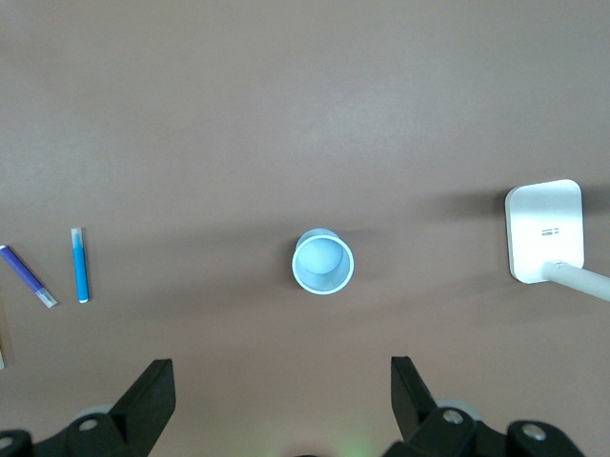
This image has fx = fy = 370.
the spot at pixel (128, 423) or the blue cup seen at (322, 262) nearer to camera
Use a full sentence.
From the camera's viewpoint, the closer of the spot at pixel (128, 423) and the blue cup seen at (322, 262) is the spot at pixel (128, 423).
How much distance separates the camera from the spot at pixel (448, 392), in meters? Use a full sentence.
From where the picture was taken, the spot at pixel (448, 392) is about 0.674 m away.
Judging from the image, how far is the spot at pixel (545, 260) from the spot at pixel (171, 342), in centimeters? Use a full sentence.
A straight line from the spot at pixel (545, 260) to the spot at pixel (171, 342) would be 66.6 cm long.
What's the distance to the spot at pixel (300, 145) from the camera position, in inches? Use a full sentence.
From the lens, the spot at pixel (300, 145) is about 23.7 in away.
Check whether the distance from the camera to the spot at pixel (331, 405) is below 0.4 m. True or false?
False
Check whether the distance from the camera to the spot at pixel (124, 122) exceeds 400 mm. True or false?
True
